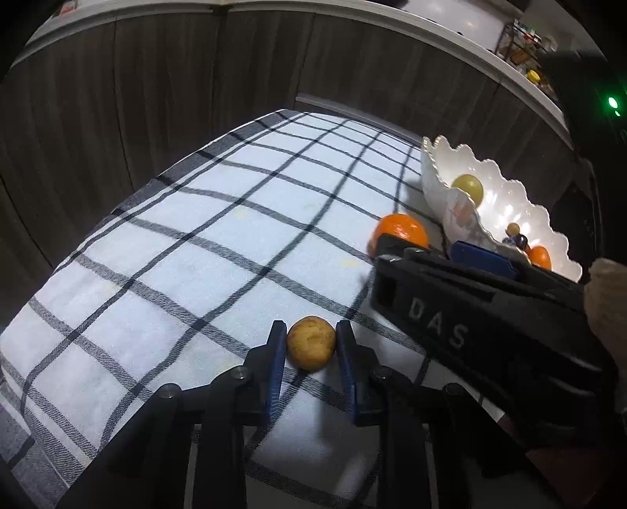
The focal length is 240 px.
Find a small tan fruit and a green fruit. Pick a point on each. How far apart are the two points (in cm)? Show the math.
Small tan fruit: pixel (312, 334), depth ≈ 10.8 cm
Green fruit: pixel (466, 183), depth ≈ 24.0 cm
Offset in the image plane ≈ 23.5 cm
Depth offset = 24.0 − 10.8 = 13.2 cm
Total distance = √(offset in the image plane² + depth offset²) = √(23.5² + 13.2²) = 27.0 cm
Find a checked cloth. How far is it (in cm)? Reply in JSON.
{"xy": [253, 232], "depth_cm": 17.0}
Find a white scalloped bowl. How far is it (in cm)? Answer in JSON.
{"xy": [482, 227], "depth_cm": 14.6}
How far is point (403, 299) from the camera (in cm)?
7.3
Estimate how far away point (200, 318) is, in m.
0.122
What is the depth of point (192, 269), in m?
0.140
